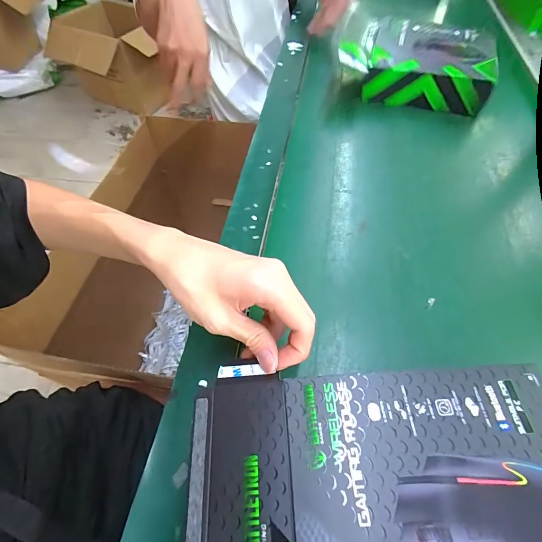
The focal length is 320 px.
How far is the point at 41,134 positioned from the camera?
166.3 cm

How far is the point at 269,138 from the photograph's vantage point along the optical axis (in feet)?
1.532

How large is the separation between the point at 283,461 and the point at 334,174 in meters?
0.332

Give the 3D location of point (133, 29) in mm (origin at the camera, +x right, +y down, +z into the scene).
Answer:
(-619, -1085, 1436)

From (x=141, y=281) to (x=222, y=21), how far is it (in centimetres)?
72.0

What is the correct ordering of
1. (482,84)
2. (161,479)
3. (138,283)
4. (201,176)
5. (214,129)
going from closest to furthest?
(161,479) → (482,84) → (214,129) → (201,176) → (138,283)

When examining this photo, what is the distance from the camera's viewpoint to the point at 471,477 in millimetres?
188

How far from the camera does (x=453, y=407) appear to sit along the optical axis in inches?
8.27

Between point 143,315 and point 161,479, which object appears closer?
point 161,479

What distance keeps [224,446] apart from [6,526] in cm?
24.4

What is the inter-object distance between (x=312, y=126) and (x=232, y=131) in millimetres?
380

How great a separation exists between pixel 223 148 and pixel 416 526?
0.843 meters

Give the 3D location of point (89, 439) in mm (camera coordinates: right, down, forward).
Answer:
(-213, 198, 375)

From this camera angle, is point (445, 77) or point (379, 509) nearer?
point (379, 509)

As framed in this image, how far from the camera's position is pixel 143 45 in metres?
1.410

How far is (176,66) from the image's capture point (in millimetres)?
519

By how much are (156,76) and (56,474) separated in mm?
1648

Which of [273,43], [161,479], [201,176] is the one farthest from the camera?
[201,176]

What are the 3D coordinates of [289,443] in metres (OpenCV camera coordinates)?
(0.012, 0.111, 0.205)

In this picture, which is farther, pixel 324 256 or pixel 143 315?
pixel 143 315

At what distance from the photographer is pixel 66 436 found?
1.183 ft

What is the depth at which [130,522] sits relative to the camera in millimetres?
226

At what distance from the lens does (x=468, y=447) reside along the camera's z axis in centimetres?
19.7
